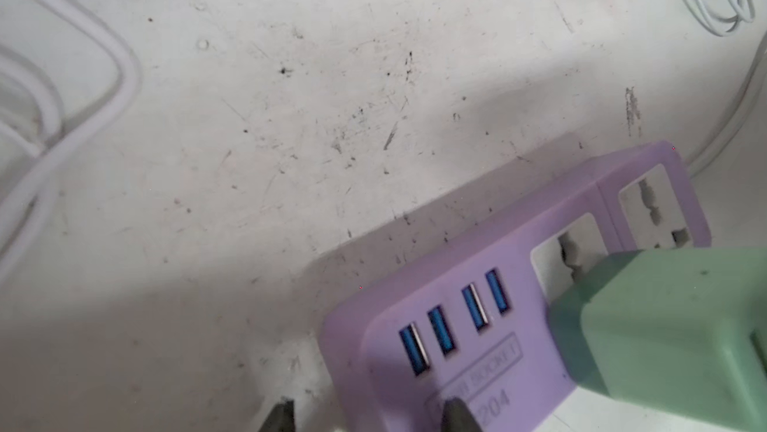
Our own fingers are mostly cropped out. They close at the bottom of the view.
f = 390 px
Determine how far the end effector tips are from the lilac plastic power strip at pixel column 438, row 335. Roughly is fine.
Estimated at 3 centimeters.
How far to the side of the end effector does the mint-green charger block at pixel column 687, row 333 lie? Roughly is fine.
Roughly 7 centimeters to the right for the mint-green charger block at pixel column 687, row 333.
